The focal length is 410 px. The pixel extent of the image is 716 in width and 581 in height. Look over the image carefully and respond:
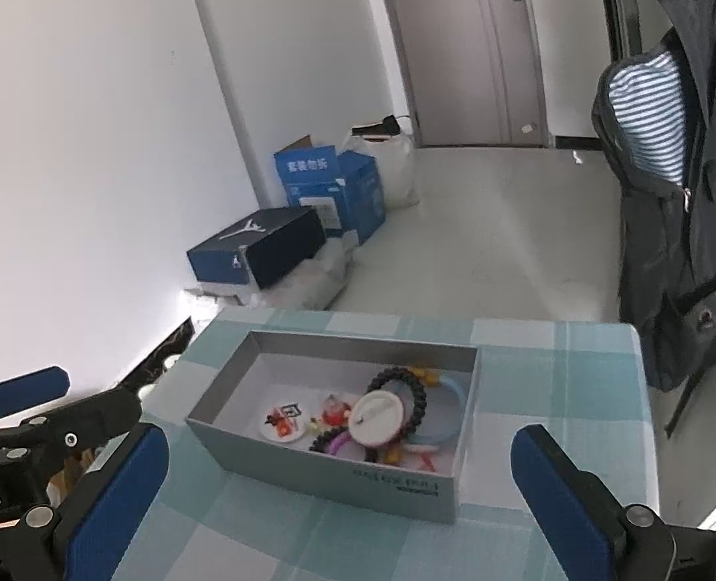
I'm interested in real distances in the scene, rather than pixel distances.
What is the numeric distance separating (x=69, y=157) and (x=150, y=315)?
507mm

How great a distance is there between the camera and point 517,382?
0.299 m

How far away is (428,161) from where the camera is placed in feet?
7.241

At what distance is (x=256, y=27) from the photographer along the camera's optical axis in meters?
1.309

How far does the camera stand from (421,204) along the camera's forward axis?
171.0cm

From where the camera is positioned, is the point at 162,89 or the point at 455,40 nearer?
the point at 162,89

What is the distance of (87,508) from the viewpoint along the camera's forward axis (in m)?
0.060

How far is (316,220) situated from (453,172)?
1.024 m

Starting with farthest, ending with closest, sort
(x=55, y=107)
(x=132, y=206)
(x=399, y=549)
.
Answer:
(x=132, y=206), (x=55, y=107), (x=399, y=549)

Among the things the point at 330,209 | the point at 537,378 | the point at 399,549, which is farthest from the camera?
the point at 330,209

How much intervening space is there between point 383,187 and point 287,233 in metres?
0.613

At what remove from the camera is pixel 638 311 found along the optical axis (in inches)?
15.77

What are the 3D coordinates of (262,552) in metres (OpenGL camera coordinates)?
(-0.061, -0.170, -0.224)

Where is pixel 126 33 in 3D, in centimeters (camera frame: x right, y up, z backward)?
(-63.7, 73.2, -85.6)

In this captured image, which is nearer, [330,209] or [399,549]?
[399,549]

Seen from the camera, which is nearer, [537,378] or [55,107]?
[537,378]

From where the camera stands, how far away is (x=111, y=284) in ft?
3.151

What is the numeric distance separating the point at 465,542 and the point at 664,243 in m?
0.364

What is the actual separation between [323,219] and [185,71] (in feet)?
2.384

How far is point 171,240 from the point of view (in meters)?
1.123

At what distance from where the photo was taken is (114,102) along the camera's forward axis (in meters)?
0.886

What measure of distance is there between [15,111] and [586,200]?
75.52 inches

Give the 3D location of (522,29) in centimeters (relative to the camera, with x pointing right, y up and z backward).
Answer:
(91.4, 144.1, -181.3)
